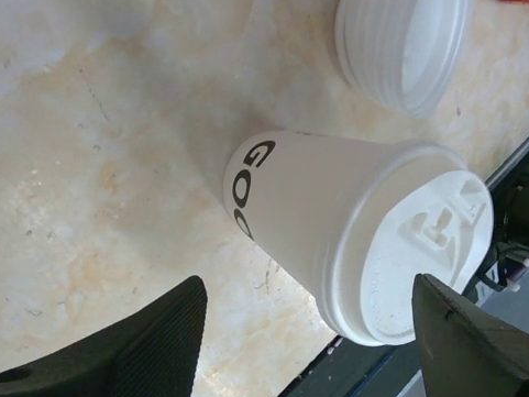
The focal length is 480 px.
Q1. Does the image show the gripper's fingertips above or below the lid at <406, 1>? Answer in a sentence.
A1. In the image, the gripper's fingertips are below the lid at <406, 1>.

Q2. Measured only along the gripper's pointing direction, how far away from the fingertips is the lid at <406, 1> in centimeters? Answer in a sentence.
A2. The forward offset of the lid at <406, 1> from the gripper's fingertips along the gripper's pointing direction is 14.9 cm.

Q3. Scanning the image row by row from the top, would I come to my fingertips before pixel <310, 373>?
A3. Yes.

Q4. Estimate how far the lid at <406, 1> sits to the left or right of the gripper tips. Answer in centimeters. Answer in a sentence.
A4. The arm's lateral step to align the jaws with the lid at <406, 1> is 4.7 cm to the right.

